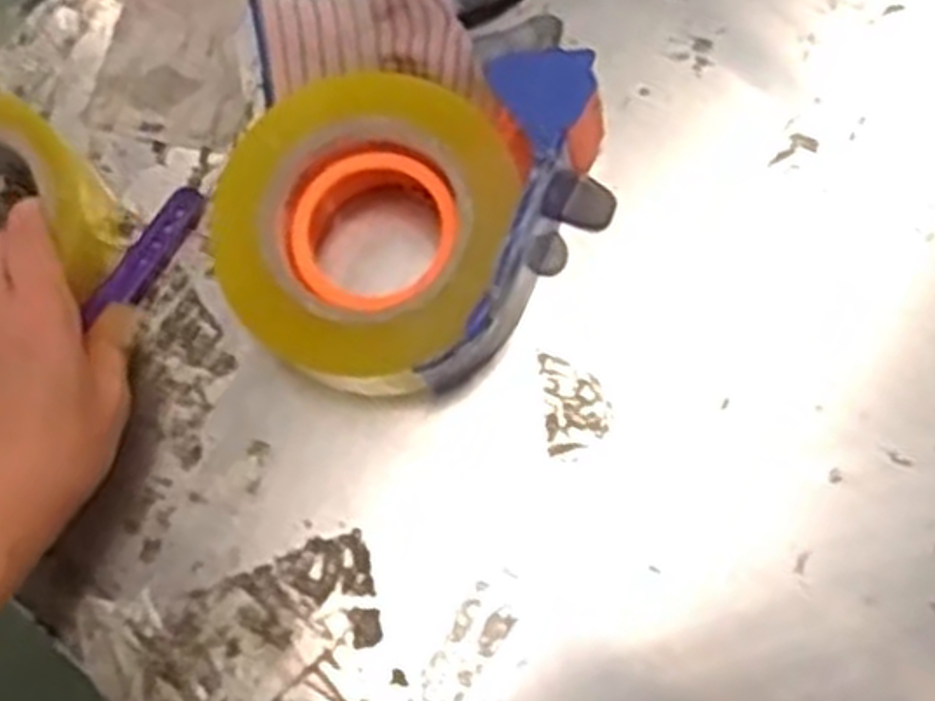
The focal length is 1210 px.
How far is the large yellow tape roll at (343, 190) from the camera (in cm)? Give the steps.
Opposite edges: (214, 278), (532, 278)
Real span ≈ 13.8 cm
Apparent span = 532 - 214 = 318 px
Depth = focal length × real span / apparent span = 1210 × 13.8 / 318 = 52.5 cm
